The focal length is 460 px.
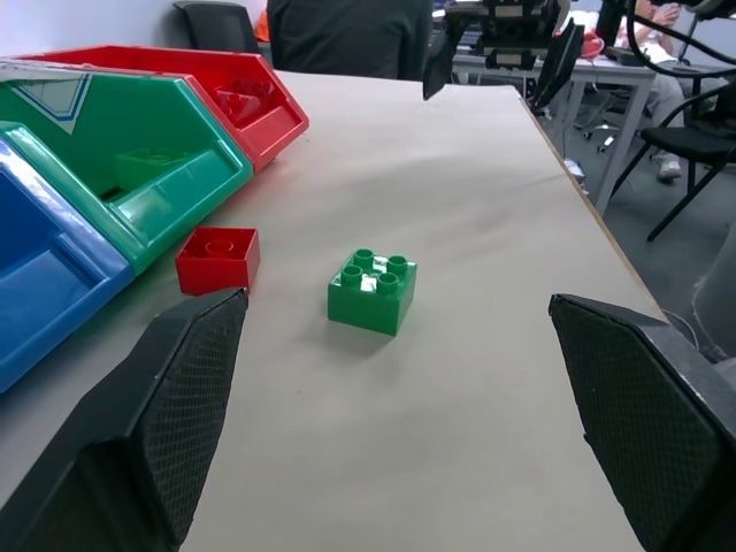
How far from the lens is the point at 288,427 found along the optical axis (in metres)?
0.157

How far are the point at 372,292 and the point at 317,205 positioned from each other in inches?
5.36

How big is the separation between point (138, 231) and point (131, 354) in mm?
139

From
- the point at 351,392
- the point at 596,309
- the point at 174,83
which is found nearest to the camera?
the point at 596,309

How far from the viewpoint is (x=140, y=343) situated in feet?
0.232

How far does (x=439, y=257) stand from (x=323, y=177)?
0.142m

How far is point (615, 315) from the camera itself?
81 millimetres

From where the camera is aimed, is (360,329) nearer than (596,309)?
No

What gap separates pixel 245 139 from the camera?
0.953 feet

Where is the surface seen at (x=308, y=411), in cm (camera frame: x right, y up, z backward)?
(-2.1, -4.8, -16.4)

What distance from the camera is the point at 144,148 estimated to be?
0.277 m

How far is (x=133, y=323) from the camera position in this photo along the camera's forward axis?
0.198m

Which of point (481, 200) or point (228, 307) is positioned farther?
point (481, 200)

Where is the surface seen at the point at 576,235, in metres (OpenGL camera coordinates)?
(0.135, 0.027, -0.290)

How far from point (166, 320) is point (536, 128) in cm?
52.6

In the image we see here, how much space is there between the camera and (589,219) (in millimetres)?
311

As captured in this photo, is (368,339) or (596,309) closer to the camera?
(596,309)

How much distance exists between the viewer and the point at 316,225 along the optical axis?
0.285 meters

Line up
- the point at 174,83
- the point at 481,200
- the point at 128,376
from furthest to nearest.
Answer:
the point at 481,200
the point at 174,83
the point at 128,376

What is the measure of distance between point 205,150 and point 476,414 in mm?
206

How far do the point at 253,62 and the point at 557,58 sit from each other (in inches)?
9.20

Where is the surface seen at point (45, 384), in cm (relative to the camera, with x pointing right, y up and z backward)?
(-11.9, -4.0, -16.6)

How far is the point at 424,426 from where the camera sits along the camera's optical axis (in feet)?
0.524
